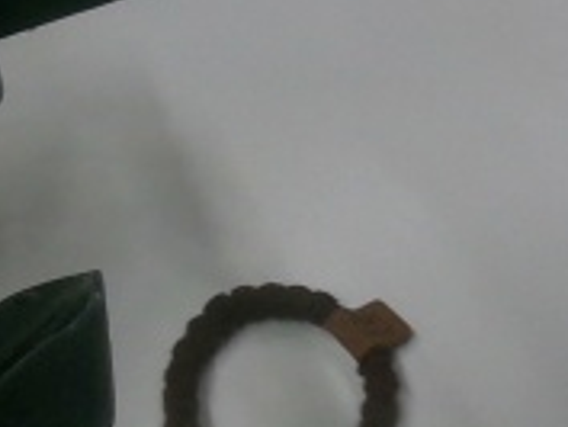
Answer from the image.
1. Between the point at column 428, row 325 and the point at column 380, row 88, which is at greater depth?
The point at column 380, row 88.
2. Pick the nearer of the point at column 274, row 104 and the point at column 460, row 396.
The point at column 460, row 396.
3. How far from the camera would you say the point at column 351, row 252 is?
~0.192 meters.
